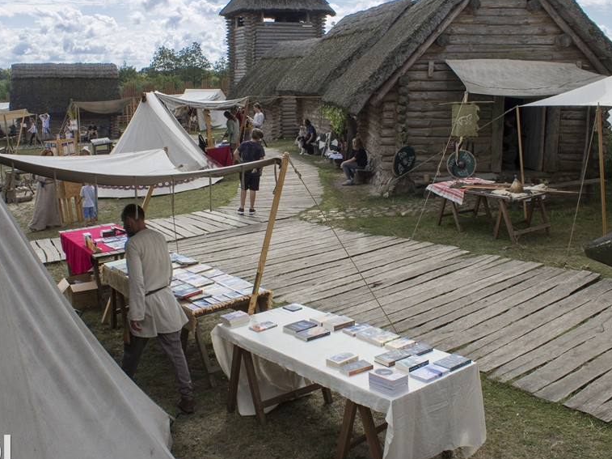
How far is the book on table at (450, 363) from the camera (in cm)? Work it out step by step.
Edges: (433, 363), (472, 361)
Physical span: about 24.7 cm
Span in pixels = sqrt((472 - 433)^2 + (363 - 361)^2) = 39 px
Focal length: about 610 px
Depth = focal length * physical span / span in pixels = 610 * 24.7 / 39 = 386.3 cm
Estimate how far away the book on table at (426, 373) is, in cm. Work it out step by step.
Edges: (409, 374), (449, 370)
Physical span: about 24.4 cm
Span in pixels = sqrt((449 - 409)^2 + (374 - 370)^2) = 40 px
Depth = focal length * physical span / span in pixels = 610 * 24.4 / 40 = 372.1 cm
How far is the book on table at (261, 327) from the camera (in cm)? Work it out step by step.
Edges: (249, 329), (276, 324)
Physical span: about 20.6 cm
Span in pixels = sqrt((276 - 249)^2 + (329 - 324)^2) = 27 px
Depth = focal length * physical span / span in pixels = 610 * 20.6 / 27 = 465.4 cm
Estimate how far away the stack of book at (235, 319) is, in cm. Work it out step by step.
Edges: (221, 322), (249, 316)
Physical span: about 22.7 cm
Span in pixels = sqrt((249 - 221)^2 + (322 - 316)^2) = 29 px
Depth = focal length * physical span / span in pixels = 610 * 22.7 / 29 = 477.5 cm
